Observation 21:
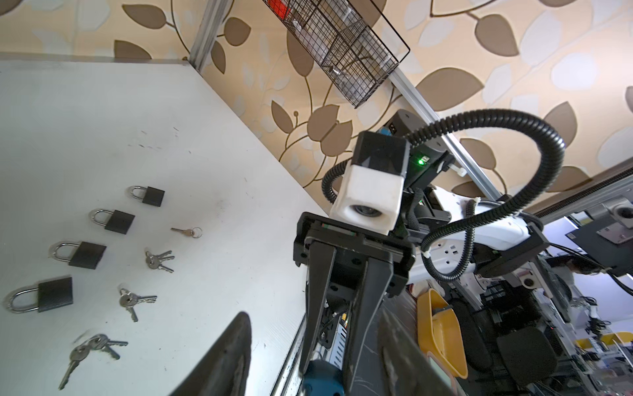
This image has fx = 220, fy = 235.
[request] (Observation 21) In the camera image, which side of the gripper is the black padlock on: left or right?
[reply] Left
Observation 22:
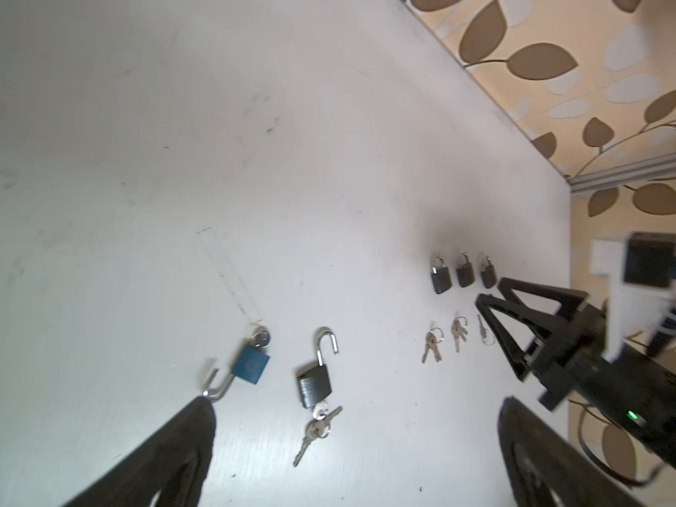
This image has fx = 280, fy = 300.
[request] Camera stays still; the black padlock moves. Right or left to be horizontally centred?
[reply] Left
